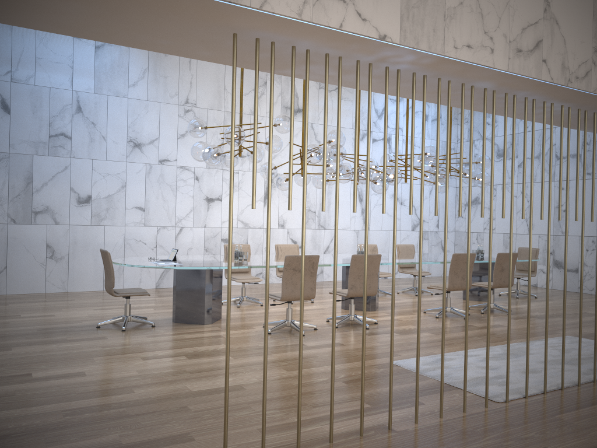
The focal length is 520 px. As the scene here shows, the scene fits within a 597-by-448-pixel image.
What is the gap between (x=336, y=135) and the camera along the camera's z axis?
750 centimetres

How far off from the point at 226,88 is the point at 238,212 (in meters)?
2.67

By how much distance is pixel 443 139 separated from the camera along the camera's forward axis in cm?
1431

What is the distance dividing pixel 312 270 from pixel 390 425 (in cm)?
315

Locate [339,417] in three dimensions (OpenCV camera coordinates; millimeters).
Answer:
(295, 1392, 3712)

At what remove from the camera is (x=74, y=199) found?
31.7 ft

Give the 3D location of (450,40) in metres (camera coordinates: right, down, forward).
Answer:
(0.99, -1.20, 3.38)

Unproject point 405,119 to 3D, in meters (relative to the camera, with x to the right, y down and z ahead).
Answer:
(2.82, -2.76, 13.62)

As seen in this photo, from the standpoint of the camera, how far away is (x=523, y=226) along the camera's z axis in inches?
499

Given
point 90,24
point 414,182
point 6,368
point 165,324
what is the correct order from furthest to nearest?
point 414,182, point 165,324, point 6,368, point 90,24

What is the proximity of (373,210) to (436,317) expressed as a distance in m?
5.57

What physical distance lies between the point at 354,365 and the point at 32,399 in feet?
9.27

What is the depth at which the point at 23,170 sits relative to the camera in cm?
921

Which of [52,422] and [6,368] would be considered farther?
[6,368]

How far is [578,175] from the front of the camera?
4.54 metres

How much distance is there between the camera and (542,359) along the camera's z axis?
17.8 feet

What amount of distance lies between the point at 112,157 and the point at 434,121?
852cm

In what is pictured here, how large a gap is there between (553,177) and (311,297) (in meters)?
8.17

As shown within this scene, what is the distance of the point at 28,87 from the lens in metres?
9.24

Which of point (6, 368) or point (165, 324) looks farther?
point (165, 324)

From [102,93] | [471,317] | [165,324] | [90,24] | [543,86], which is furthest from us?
[102,93]

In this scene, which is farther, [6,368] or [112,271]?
[112,271]

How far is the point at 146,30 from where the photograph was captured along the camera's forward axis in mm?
3030
